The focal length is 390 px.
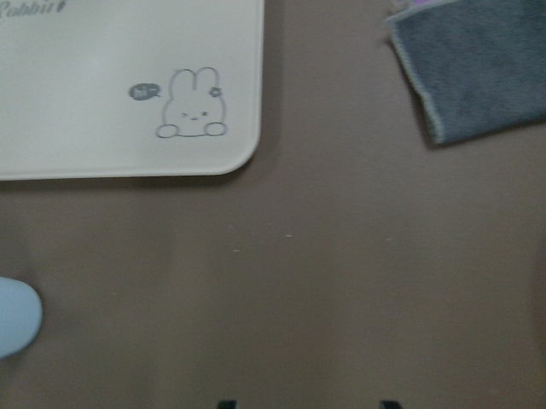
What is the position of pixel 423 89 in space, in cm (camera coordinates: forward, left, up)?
(31.0, -11.7, 9.0)

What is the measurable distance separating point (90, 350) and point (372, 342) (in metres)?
0.219

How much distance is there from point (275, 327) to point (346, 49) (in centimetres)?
23.3

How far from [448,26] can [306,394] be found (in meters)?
0.303

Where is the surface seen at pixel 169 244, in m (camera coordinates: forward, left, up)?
(0.319, 0.085, -0.034)

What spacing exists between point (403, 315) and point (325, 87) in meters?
0.191

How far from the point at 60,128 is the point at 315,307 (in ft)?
0.873

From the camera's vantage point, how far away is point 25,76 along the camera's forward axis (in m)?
0.357

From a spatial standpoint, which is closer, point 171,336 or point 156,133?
point 171,336

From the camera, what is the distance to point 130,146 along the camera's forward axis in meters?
0.336

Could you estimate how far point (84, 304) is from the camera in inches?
12.50

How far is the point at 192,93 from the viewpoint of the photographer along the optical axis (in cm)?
33.9

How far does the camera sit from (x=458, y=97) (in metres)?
0.303

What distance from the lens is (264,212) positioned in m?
0.314

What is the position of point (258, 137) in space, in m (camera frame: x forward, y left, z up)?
(0.318, 0.013, 0.053)

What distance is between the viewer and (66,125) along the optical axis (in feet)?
1.135

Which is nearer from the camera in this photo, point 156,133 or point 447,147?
point 447,147

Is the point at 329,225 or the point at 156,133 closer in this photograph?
the point at 329,225

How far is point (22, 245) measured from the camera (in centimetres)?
33.1

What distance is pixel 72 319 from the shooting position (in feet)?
1.037

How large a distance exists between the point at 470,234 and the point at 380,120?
11.2 centimetres
